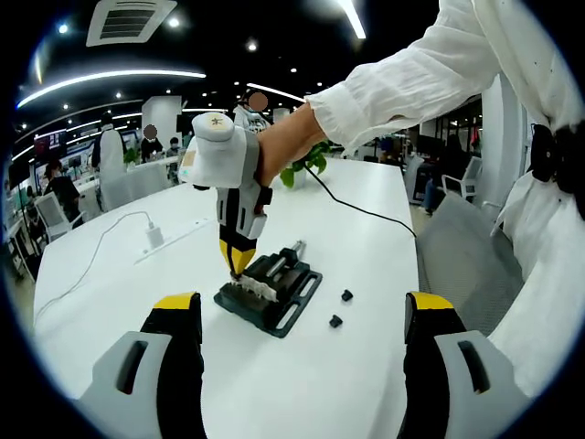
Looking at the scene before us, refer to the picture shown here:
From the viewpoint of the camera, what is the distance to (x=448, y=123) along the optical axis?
3980 millimetres

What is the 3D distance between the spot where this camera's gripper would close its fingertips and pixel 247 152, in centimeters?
15.1

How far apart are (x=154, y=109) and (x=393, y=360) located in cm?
689.4

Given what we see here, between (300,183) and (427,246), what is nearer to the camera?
(427,246)

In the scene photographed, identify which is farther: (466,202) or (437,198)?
(437,198)

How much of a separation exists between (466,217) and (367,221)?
313mm

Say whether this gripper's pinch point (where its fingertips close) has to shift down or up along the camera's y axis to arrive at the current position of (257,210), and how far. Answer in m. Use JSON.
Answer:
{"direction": "up", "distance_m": 0.062}

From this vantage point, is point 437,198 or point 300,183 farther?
point 437,198

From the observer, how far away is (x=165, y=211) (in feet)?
2.07

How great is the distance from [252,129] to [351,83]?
5.463 feet

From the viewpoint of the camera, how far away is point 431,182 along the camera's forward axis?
234.5 cm

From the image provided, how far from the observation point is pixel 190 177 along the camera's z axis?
0.542ft

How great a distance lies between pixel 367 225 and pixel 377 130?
40.0 centimetres

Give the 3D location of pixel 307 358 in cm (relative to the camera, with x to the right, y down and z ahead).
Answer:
(0.9, 18.4, 19.5)

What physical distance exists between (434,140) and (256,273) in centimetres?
372.3

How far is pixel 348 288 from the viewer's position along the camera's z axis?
319mm

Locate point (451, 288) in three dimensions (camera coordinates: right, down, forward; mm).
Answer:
(267, 132, 246)

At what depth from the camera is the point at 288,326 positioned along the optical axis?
23.9cm

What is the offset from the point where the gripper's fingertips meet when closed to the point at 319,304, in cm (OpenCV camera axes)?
(2.7, 8.7, 17.1)

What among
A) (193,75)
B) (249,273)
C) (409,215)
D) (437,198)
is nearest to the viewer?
(249,273)

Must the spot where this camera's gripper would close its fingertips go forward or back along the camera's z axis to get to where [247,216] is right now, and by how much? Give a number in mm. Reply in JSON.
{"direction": "forward", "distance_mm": 102}

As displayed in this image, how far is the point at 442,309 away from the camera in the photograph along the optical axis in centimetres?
6.9

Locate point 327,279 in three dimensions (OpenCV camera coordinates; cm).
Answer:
(5.1, 12.2, 34.3)

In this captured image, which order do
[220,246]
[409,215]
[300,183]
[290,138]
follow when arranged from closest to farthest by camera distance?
[290,138] < [220,246] < [409,215] < [300,183]

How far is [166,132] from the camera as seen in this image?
4.57 metres

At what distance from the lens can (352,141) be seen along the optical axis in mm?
205

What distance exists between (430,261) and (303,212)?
0.41 meters
